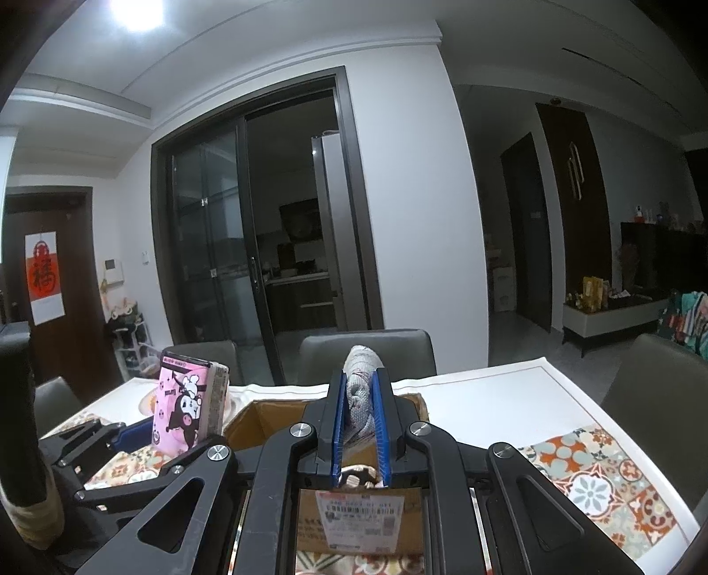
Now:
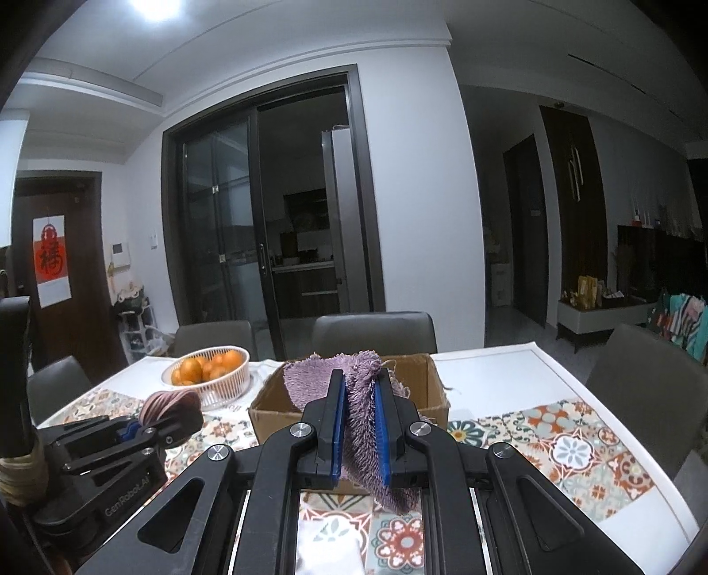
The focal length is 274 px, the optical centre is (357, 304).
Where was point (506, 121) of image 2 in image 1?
[502, 122]
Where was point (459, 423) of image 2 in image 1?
hidden
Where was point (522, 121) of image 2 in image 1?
[519, 120]
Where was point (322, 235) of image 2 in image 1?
[318, 245]
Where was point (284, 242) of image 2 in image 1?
[281, 253]
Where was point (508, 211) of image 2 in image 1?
[507, 214]
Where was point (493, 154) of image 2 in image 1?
[490, 156]
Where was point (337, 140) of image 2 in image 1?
[328, 147]
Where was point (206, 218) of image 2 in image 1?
[197, 232]
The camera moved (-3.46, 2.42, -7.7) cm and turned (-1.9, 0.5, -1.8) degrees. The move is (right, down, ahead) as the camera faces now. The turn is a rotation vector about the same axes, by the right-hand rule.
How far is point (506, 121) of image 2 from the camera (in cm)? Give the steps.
Match in image 1: (502, 122)
Lens distortion: too large to triangulate
Depth by eye: about 221.3 cm
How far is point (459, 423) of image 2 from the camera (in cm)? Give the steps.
Match in image 1: hidden, so can't triangulate
Depth by eye: about 43.1 cm
